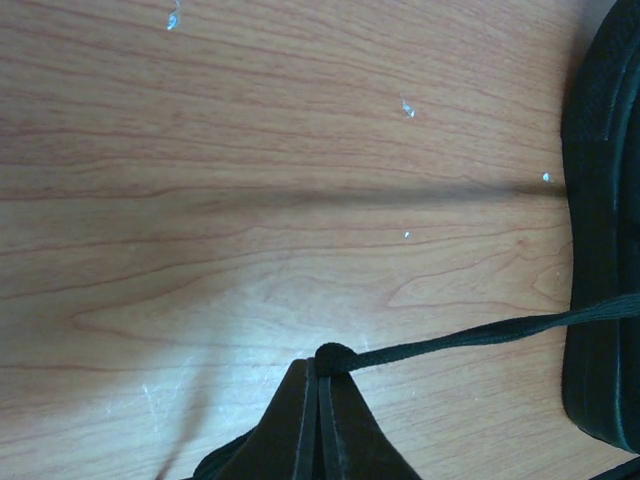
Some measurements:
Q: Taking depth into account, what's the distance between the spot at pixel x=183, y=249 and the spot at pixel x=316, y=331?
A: 58 millimeters
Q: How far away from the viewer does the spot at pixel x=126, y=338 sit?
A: 117 millimeters
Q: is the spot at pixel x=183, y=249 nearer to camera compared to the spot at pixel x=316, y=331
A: yes
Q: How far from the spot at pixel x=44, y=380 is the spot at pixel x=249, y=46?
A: 117 millimeters
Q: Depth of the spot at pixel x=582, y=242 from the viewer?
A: 210 millimeters
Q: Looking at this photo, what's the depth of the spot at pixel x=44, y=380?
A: 108 millimeters
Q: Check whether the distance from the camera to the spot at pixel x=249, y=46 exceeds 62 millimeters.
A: yes
